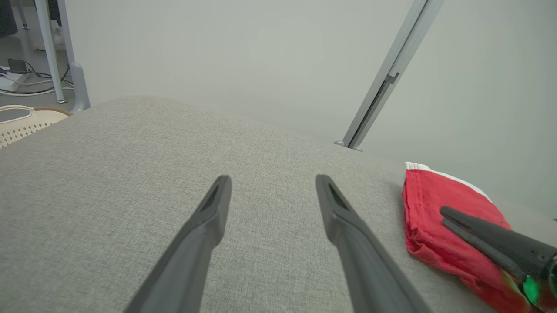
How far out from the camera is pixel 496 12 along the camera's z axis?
1.712 ft

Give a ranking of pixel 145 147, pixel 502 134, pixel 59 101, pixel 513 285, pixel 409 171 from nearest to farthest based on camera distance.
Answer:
pixel 513 285, pixel 145 147, pixel 409 171, pixel 502 134, pixel 59 101

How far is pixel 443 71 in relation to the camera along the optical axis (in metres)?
0.616

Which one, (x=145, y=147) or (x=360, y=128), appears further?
(x=360, y=128)

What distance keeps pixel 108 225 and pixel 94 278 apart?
4.4cm

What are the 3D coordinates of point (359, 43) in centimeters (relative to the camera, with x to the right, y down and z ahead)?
(22.7, -34.3, 60.2)

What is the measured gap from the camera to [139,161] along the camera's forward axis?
0.239 meters

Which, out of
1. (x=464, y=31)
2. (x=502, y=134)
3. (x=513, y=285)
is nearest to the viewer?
(x=513, y=285)

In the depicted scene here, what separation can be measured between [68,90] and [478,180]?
5.773 feet

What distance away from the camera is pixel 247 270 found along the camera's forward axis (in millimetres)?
173

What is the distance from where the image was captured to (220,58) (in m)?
0.657

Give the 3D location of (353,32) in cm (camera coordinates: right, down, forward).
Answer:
(20.5, -36.6, 58.8)

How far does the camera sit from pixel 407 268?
21.4cm

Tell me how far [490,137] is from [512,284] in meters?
0.746

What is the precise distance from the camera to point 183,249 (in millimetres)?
65

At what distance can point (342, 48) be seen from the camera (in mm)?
612

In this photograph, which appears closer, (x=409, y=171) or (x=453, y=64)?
(x=409, y=171)

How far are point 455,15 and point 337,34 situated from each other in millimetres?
306

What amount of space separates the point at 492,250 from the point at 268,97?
0.651 m

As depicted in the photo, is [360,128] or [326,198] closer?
[326,198]

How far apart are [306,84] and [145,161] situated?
55.6cm

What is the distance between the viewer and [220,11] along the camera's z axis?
58.7cm

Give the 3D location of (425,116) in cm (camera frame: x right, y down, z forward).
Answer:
(47.8, -15.8, 69.4)
